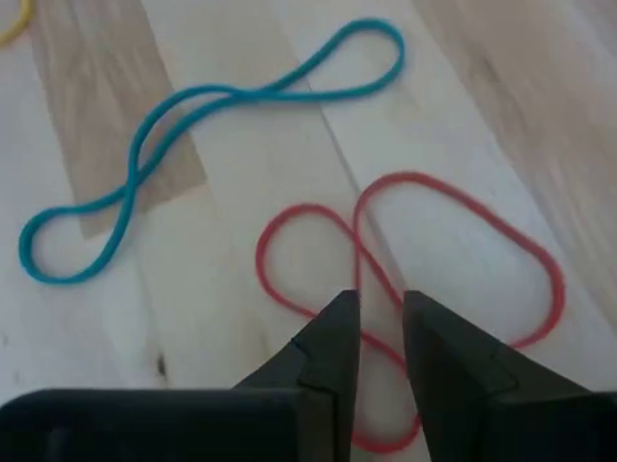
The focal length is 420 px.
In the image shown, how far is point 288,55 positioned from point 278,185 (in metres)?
0.047

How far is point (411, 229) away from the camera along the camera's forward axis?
0.122 metres

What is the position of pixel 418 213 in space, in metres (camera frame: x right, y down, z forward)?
(0.033, -0.005, 0.123)

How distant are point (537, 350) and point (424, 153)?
0.213 feet

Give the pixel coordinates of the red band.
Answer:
(456,257)

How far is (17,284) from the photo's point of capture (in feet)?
0.480

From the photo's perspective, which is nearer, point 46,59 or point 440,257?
point 440,257

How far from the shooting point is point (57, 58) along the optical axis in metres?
0.166

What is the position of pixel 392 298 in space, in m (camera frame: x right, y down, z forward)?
(0.024, 0.019, 0.119)

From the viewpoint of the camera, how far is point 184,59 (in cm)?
15.4

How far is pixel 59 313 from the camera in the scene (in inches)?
5.53

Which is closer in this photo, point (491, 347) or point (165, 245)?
point (491, 347)

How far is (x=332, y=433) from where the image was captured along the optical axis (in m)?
0.055

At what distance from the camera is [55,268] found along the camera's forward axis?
0.474 ft

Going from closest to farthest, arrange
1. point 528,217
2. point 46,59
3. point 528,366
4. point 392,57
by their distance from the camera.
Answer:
1. point 528,366
2. point 528,217
3. point 392,57
4. point 46,59

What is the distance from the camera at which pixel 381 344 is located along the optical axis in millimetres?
116

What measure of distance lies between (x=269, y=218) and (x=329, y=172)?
0.078 ft

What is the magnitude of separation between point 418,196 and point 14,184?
0.141 m
